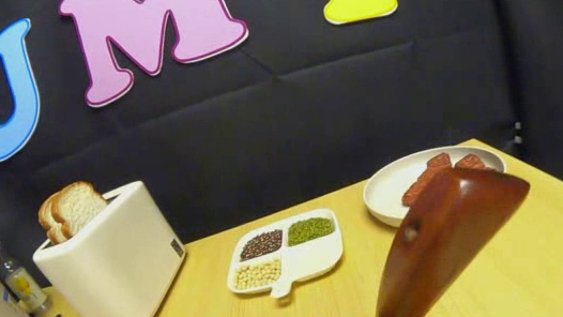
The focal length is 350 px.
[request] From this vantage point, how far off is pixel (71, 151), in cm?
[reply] 64.1 centimeters
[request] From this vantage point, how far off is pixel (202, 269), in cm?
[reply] 48.4 centimeters
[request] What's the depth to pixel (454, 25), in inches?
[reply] 24.3 inches
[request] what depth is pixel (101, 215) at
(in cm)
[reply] 40.3 centimeters
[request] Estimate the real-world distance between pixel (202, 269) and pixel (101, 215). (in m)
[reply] 0.177 meters
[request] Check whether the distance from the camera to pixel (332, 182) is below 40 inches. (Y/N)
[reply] Y
